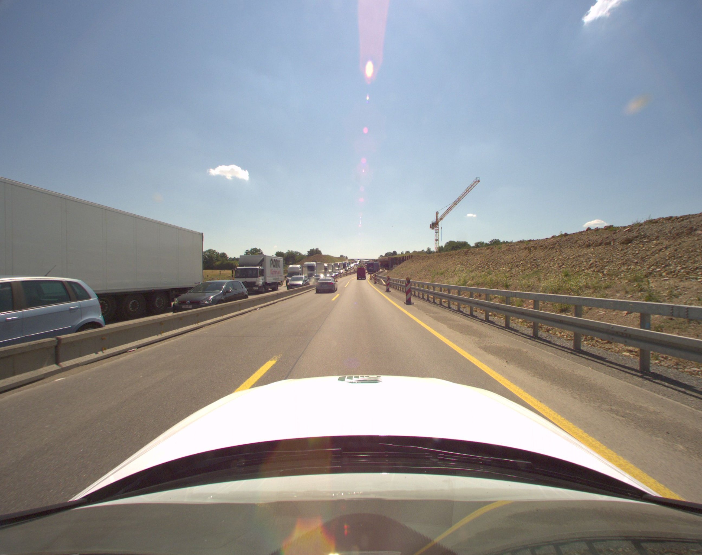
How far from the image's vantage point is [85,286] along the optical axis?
223 inches

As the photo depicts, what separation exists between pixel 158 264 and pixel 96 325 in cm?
650

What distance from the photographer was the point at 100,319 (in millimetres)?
5807

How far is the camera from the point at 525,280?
16.5m

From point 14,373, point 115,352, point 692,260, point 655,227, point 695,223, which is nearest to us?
point 14,373

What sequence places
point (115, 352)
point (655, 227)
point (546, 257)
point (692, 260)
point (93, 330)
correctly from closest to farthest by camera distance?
point (93, 330) < point (115, 352) < point (692, 260) < point (655, 227) < point (546, 257)

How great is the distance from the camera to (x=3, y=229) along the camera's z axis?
6.36m

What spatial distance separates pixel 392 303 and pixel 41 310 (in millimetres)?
12835

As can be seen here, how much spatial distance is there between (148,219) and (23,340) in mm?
7766

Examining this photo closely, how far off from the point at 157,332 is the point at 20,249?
416 cm

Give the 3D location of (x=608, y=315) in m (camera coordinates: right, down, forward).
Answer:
(9.09, 1.42, 9.44)

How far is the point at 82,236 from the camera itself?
8208 millimetres

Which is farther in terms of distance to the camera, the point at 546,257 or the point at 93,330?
the point at 546,257

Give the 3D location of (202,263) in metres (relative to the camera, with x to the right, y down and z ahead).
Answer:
(-8.51, -0.67, 14.56)

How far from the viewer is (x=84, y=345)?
475 centimetres

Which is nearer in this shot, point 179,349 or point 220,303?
point 179,349

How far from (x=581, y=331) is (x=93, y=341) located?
9440 mm

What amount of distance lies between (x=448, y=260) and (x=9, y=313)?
38.8 meters

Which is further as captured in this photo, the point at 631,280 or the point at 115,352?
the point at 631,280

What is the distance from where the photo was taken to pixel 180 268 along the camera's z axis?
12.7 meters

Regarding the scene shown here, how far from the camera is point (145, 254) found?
10622 millimetres

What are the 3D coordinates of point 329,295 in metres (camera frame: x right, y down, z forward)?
(-2.20, 1.57, 21.73)

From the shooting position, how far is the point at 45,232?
723 centimetres
